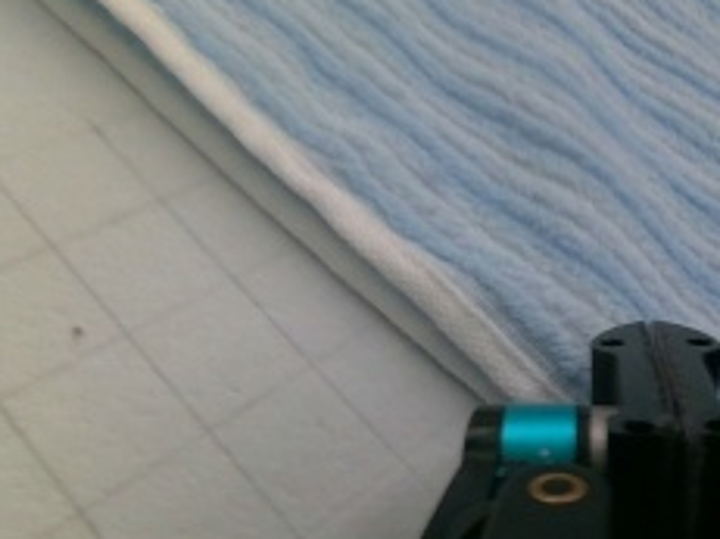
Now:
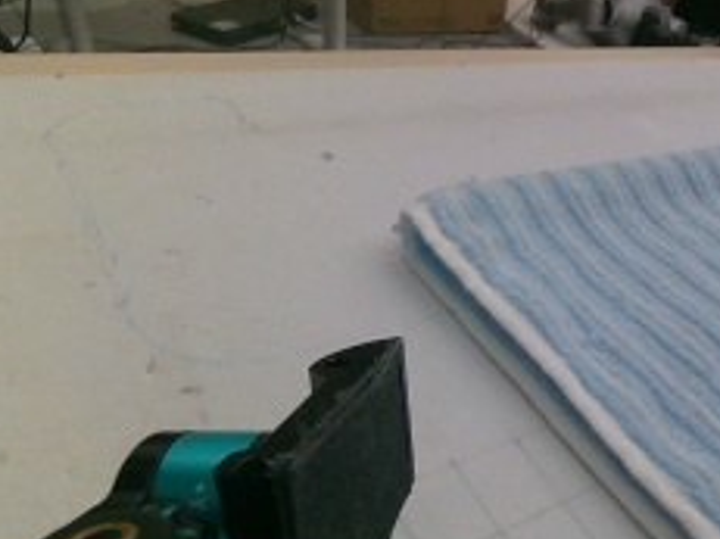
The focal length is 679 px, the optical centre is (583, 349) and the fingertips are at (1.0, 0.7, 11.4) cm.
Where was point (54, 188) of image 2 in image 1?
out of view
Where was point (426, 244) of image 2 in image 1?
out of view
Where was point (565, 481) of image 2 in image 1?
[168, 174]
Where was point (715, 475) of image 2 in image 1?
[374, 142]
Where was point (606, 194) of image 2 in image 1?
out of view
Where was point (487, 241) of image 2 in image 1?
out of view
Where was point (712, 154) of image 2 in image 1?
out of view
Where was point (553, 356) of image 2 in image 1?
[138, 2]
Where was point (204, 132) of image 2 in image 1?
out of view
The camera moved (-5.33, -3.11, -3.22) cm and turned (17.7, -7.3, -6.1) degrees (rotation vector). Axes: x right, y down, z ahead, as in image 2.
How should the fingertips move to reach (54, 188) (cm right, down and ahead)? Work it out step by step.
Same point in image 1: out of view, so can't triangulate
Depth ≈ 23.3 cm
Right of the camera ≈ -18.4 cm
Down from the camera ≈ -5.6 cm
From the fingertips = (right, down, depth) − fingertips = (-18.4, -5.6, 23.3) − (1.0, 0.7, 11.4) = (-19.4, -6.3, 11.9) cm
Would the fingertips close on that exact spot? no
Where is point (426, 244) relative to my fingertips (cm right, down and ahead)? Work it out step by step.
Same point in image 1: out of view, so can't triangulate
Depth ≈ 23.3 cm
Right of the camera = (x − centre x) × depth ÷ focal length = (426 − 583) × 23.3 ÷ 679 = -5.4 cm
Down from the camera = (y − centre y) × depth ÷ focal length = (244 − 349) × 23.3 ÷ 679 = -3.6 cm
From the fingertips = (right, down, depth) − fingertips = (-5.4, -3.6, 23.3) − (1.0, 0.7, 11.4) = (-6.4, -4.3, 11.9) cm
Would the fingertips close on that exact spot? no
